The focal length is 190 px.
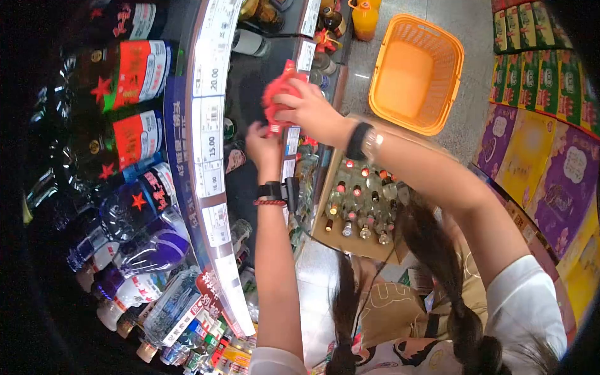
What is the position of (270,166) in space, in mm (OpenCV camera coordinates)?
(-56, -40, 365)

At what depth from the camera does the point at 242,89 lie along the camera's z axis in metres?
0.468

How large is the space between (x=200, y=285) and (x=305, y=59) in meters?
0.545

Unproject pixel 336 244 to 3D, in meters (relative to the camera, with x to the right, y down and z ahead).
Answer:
(0.161, 0.259, 0.842)

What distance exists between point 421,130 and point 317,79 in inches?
15.90

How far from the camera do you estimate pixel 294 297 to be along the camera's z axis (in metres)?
0.306

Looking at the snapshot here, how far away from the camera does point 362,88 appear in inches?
31.54

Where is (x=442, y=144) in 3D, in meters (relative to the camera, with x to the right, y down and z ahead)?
(0.720, -0.227, 0.773)

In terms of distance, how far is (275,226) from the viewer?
339 mm

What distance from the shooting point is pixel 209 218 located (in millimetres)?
256

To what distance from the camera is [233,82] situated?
46.1 centimetres

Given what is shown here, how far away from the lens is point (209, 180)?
0.232 metres

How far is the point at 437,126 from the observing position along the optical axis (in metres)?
0.549

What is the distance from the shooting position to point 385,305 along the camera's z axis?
522 mm
